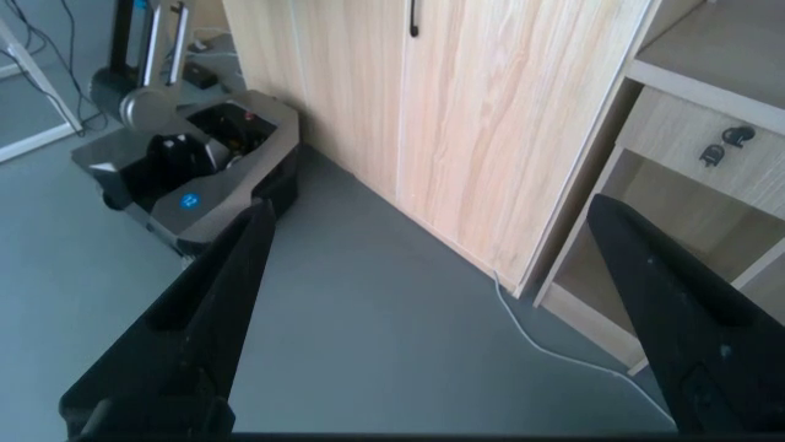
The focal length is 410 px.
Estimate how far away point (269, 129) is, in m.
1.134
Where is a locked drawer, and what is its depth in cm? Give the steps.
Pixel: (720, 151)
Edge pixels: (699, 182), (728, 117)
Size in the image = √((728 − 699)² + (182 − 117)²) = 71 px
Real size ≈ 10.1 cm
Distance from the camera = focal length × real size / size in the image = 410 × 10.1 / 71 = 58.3 cm
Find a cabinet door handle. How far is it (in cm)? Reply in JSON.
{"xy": [412, 26], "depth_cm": 78.3}
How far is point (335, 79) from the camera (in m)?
1.056
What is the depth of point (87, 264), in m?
1.085
